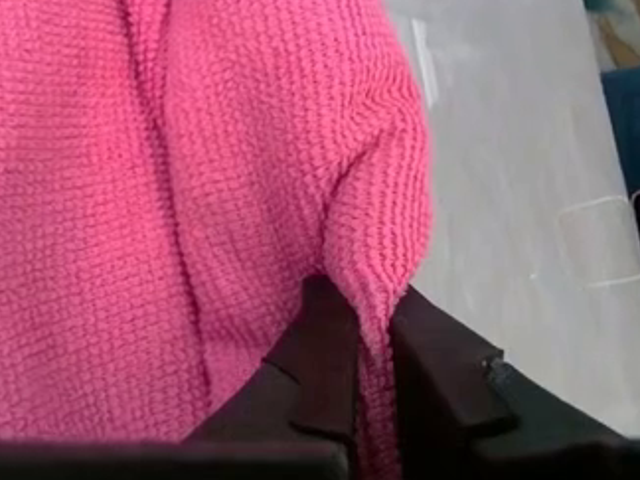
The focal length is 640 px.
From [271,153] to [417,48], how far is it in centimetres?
11.0

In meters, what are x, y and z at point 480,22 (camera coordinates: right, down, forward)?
(0.061, -0.083, 0.240)

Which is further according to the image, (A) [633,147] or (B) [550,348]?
(A) [633,147]

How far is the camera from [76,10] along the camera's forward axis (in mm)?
118

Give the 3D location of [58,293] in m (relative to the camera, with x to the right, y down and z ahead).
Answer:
(-0.045, 0.009, 0.109)

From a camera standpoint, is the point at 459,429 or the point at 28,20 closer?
the point at 459,429

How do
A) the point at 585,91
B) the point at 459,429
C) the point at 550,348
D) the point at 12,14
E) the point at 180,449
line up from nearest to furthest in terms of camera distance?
the point at 180,449, the point at 459,429, the point at 12,14, the point at 550,348, the point at 585,91

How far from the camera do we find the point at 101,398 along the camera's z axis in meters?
0.111

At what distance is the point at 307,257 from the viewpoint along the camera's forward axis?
11.0cm

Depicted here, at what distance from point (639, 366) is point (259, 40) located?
0.798 feet

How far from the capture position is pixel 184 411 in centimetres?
11.9

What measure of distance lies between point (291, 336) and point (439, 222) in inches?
4.64

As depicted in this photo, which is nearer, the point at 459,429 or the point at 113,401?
the point at 459,429

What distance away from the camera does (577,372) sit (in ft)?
0.788

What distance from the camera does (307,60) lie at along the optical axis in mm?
110

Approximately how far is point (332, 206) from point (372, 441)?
3.8 centimetres

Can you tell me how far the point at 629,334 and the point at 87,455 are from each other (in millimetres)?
289

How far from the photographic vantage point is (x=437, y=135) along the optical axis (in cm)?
20.1

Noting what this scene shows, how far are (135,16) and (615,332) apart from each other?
234 millimetres

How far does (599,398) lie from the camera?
0.818 ft

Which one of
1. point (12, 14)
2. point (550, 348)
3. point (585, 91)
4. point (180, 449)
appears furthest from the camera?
point (585, 91)

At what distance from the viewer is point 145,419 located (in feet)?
0.377

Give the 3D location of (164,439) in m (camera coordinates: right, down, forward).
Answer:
(-0.028, 0.036, 0.116)
